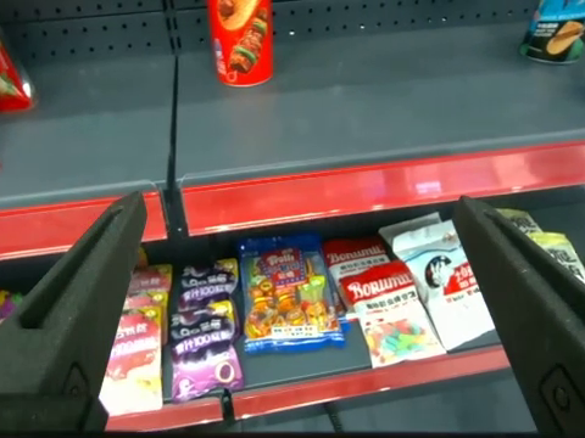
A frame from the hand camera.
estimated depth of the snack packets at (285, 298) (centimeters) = 68
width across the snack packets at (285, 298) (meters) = 0.15
